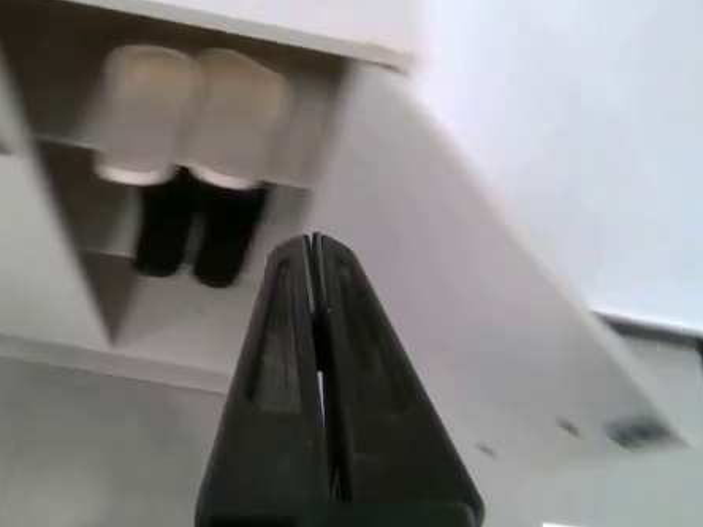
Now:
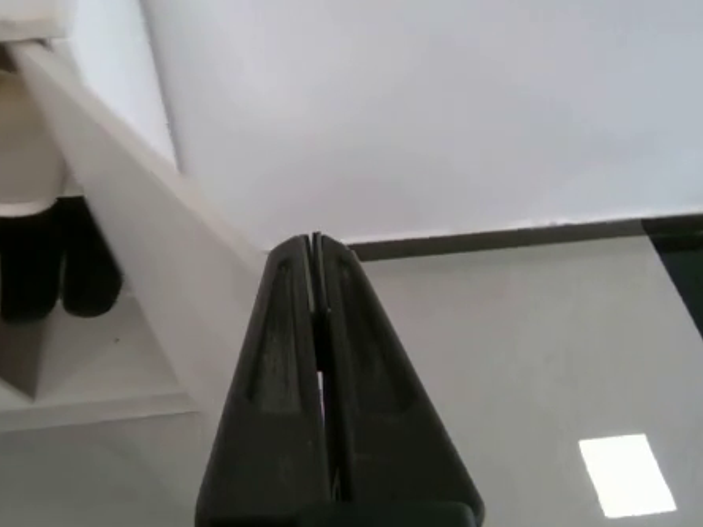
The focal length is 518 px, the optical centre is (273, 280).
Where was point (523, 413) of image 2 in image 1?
[545, 487]
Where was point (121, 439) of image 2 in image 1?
[170, 404]
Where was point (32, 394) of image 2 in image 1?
[114, 340]
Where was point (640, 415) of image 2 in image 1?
[653, 520]
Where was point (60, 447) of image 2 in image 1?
[113, 395]
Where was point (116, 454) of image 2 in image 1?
[163, 417]
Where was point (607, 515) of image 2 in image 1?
out of view
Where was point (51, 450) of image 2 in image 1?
[103, 396]
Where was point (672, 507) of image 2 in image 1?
out of view
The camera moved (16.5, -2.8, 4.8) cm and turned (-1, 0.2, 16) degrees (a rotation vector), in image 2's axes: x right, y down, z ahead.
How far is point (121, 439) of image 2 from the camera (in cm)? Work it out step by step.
In image 1: (170, 404)
Lens distortion: small
Without the rotation = (170, 404) rotated by (1, -0.2, -16) degrees = (205, 418)
Disparity in x = 205 - 121 = 84 px
Pixels from centre = 205 - 273 = -68 px
Depth = (focal length * move right - pixels from centre * move ahead) / disparity = (518 * 16.5 - (-68) * 4.8) / 84 = (8547 - (-326.4)) / 84 = 8873.4 / 84 = 105.6 cm
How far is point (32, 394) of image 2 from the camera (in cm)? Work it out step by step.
In image 1: (114, 340)
Lens distortion: small
Without the rotation = (114, 340) rotated by (1, -0.2, -16) degrees = (134, 373)
Disparity in x = 134 - 32 = 102 px
Pixels from centre = 134 - 273 = -139 px
Depth = (focal length * move right - pixels from centre * move ahead) / disparity = (518 * 16.5 - (-139) * 4.8) / 102 = (8547 - (-667.2)) / 102 = 9214.2 / 102 = 90.3 cm
